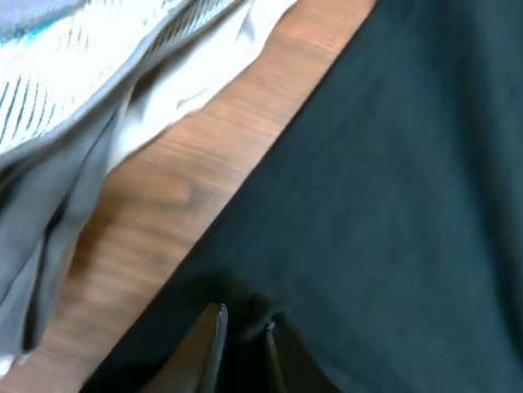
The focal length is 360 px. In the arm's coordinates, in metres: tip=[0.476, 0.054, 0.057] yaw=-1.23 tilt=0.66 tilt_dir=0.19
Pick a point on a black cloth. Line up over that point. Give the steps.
Black cloth: pixel (403, 224)
Going straight down, the gripper lands at: (227, 301)
Offset right in the image ≈ 0.084 m
Offset up in the image ≈ 0.036 m
Image right, in the arm's axes = (cos(yaw), sin(yaw)) = (cos(-1.23), sin(-1.23)) = (0.334, -0.942)
Image up, in the arm's axes = (-sin(yaw), cos(yaw)) = (0.942, 0.334)
Move = offset right × image right + offset up × image up = 0.084 × (0.334, -0.942) + 0.036 × (0.942, 0.334) = (0.062, -0.067) m
New position = tip + move = (0.476, 0.054) + (0.062, -0.067) = (0.538, -0.013) m
Distance to move = √(0.062² + (-0.067)²) = 0.091 m
Lined up to begin with (within 0.02 m)? 0.091 ≥ 0.02, so no
